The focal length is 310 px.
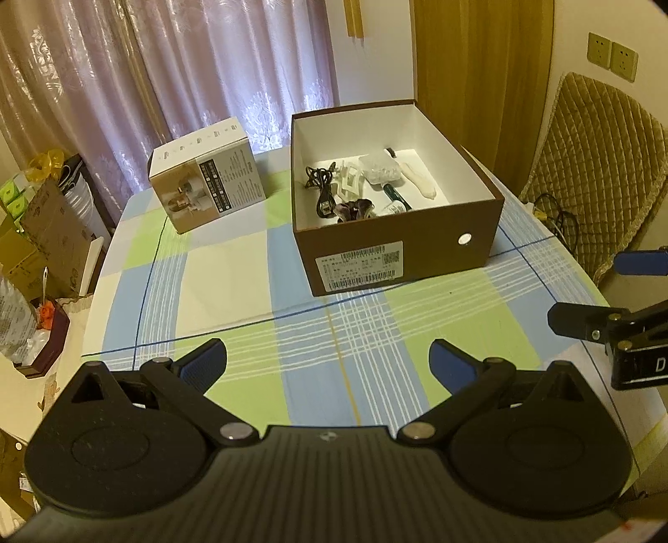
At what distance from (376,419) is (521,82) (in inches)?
37.71

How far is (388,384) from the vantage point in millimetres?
318

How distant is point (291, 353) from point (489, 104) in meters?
0.841

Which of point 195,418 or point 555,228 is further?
point 555,228

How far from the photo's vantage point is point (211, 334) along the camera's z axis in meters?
0.390

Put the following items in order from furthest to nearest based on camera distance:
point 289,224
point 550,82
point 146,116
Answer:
point 146,116 → point 550,82 → point 289,224

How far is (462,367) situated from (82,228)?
1593mm

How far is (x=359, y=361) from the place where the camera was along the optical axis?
0.342 metres

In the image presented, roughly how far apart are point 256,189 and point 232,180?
0.163 ft

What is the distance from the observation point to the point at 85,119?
1.064m

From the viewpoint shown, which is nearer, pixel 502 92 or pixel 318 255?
pixel 318 255

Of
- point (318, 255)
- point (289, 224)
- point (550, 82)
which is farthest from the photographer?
point (550, 82)

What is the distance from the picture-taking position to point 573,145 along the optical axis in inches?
24.97

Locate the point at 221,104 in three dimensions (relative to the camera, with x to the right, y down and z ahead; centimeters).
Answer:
(-52.7, -79.4, 131.9)

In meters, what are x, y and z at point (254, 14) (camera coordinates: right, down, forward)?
(-0.326, -1.116, 1.018)

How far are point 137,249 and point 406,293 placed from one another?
1.645 feet

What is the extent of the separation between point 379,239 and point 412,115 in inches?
14.44

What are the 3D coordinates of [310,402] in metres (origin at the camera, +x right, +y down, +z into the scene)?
(-0.019, 0.148, 0.316)

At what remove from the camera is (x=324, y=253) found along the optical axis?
0.347m

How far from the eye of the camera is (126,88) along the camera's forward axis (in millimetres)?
1030

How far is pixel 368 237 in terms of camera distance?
336 millimetres

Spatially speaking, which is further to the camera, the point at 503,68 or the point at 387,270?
the point at 503,68

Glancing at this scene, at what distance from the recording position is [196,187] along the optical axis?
0.490 meters
